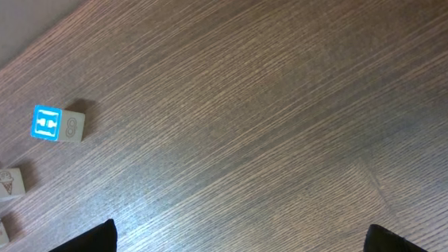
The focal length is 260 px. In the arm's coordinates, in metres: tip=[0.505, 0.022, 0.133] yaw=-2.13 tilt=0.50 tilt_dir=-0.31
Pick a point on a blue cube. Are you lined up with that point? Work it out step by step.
Blue cube: pixel (57, 126)
Where the gripper would land: (262, 189)
Gap right in the image ≈ -0.190 m
Gap up in the image ≈ 0.057 m
Image right, in the arm's axes = (cos(yaw), sin(yaw)) = (cos(-2.13), sin(-2.13)) = (-0.531, -0.848)
Image up, in the arm's axes = (-sin(yaw), cos(yaw)) = (0.848, -0.531)
Move = gap right × image right + gap up × image up = -0.190 × (-0.531, -0.848) + 0.057 × (0.848, -0.531) = (0.149, 0.131) m
Target = tip + move = (0.505, 0.022) + (0.149, 0.131) = (0.654, 0.153) m
Distance to move = √(0.149² + 0.131²) = 0.198 m
Lined up (within 0.02 m)? 0.198 ≥ 0.02, so no
